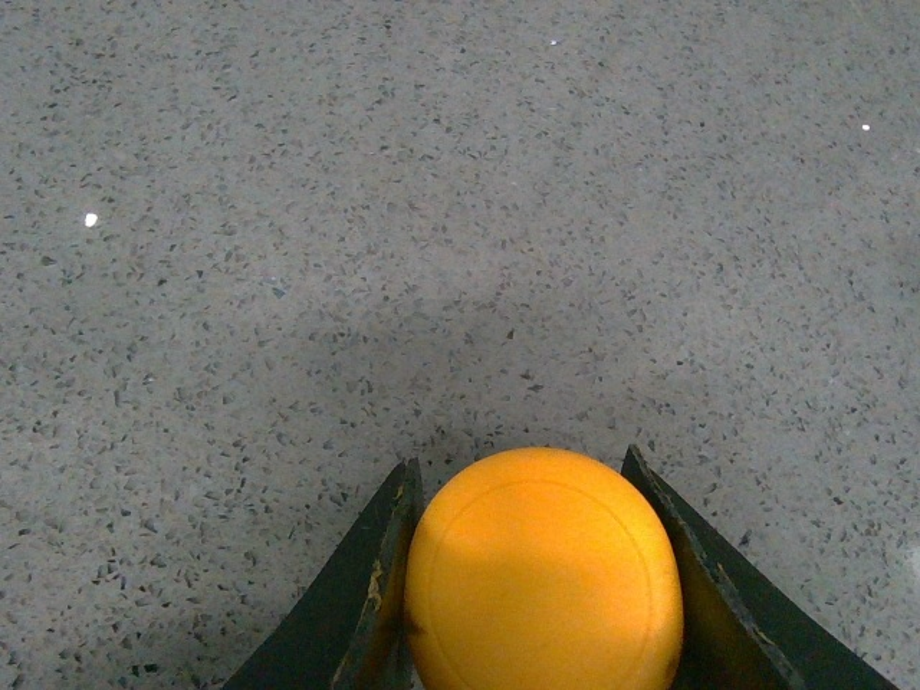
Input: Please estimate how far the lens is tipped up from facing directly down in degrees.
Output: 26 degrees
